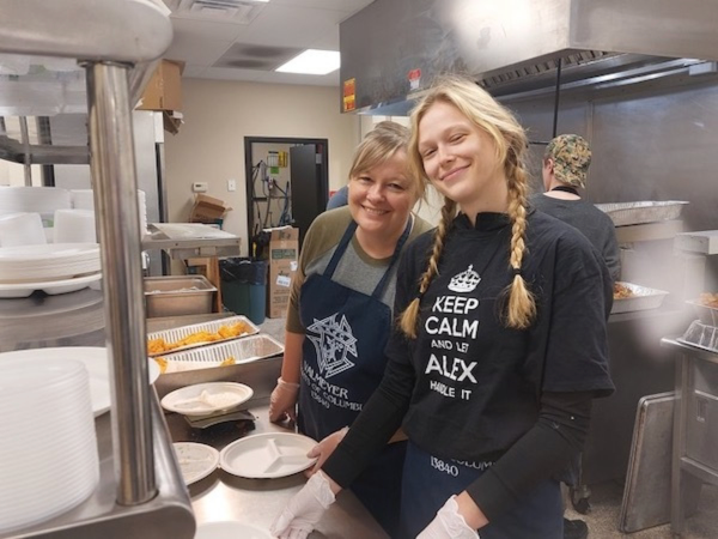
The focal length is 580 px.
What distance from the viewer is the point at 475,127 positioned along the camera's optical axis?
117 cm

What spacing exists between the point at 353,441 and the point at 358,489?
292mm

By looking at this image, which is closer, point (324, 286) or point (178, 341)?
point (324, 286)

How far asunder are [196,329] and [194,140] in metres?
4.58

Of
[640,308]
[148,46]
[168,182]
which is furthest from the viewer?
[168,182]

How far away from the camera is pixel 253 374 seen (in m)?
1.83

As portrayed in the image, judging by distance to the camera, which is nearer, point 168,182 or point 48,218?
point 48,218

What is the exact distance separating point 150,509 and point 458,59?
2.63 meters

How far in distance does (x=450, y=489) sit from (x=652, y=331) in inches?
77.7

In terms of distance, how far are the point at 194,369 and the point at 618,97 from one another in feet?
8.33

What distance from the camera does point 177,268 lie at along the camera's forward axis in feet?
21.0

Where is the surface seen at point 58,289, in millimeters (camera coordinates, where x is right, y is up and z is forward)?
(-630, -41, 1220)

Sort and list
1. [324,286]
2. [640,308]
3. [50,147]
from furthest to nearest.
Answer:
1. [640,308]
2. [50,147]
3. [324,286]

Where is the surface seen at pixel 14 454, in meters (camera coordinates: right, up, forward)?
(-0.24, -0.13, 0.40)

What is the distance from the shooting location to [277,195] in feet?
26.1

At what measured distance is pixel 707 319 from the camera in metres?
2.42

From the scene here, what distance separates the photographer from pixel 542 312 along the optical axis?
108 centimetres

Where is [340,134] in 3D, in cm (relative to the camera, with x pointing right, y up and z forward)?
(-23, 166, 720)

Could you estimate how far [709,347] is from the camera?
7.41ft

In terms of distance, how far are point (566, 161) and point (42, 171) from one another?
120 inches

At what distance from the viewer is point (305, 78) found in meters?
6.50

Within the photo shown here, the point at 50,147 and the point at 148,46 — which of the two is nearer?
the point at 148,46

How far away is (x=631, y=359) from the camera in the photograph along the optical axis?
2.78 m
